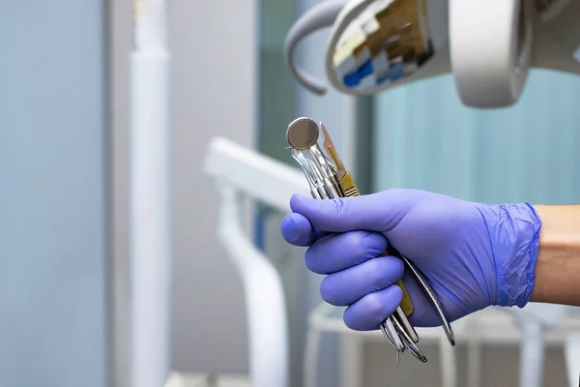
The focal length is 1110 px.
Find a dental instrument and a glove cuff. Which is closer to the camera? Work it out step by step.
Dental instrument: at (344, 187), depth ≈ 70.1 cm
Glove cuff: at (515, 252), depth ≈ 77.7 cm
Compare the depths: 70.1 < 77.7
Closer to the camera: dental instrument
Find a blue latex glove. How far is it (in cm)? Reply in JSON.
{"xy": [426, 239], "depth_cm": 75.1}
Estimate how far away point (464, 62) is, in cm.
69.8
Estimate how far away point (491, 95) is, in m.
0.72
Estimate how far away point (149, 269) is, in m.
0.97
